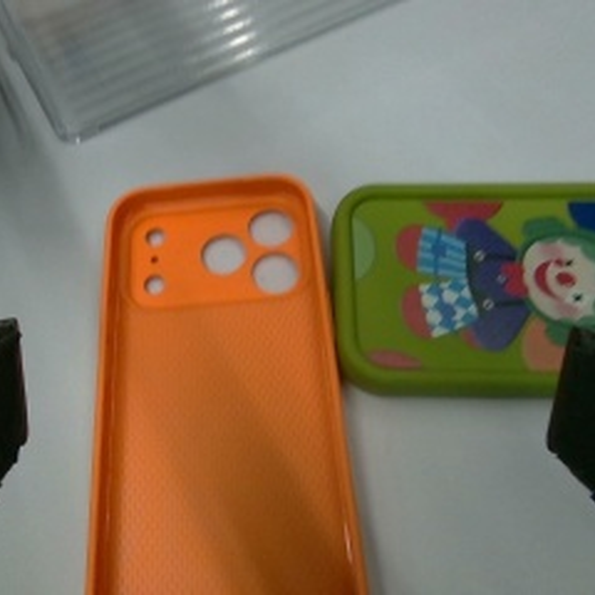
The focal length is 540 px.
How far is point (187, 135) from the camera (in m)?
0.236
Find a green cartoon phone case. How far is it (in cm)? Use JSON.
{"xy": [479, 266], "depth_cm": 17.8}
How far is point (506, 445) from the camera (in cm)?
16.3
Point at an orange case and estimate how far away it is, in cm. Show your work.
Pixel: (224, 509)
Endpoints: (100, 385), (338, 385)
Span in pixels = 338 - 100 = 238 px
Actual span ~ 7.7 cm
Depth = focal length * actual span / span in pixels = 540 * 7.7 / 238 = 17.5 cm
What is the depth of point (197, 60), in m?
0.255
